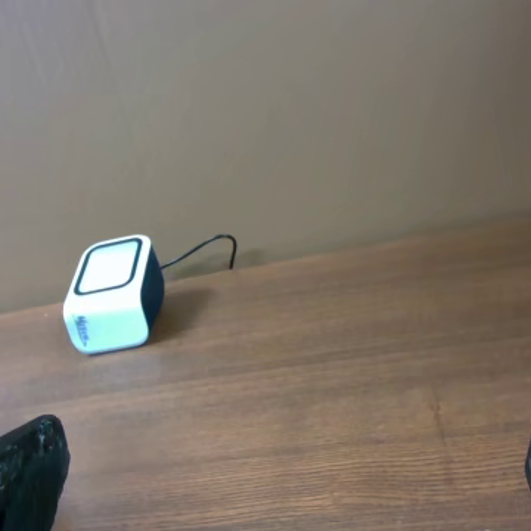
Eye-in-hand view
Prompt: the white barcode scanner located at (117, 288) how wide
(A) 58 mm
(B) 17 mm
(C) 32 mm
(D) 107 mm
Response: D

